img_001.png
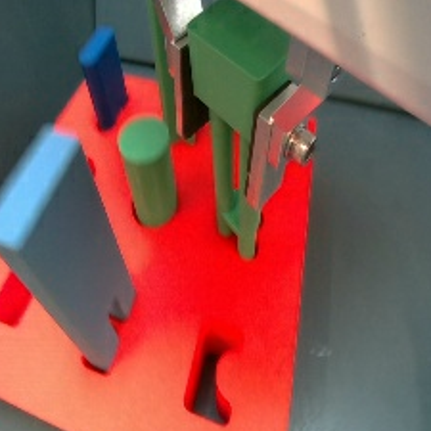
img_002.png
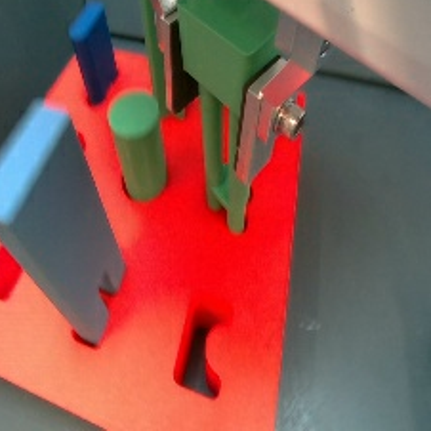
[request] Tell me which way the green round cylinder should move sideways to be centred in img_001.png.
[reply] right
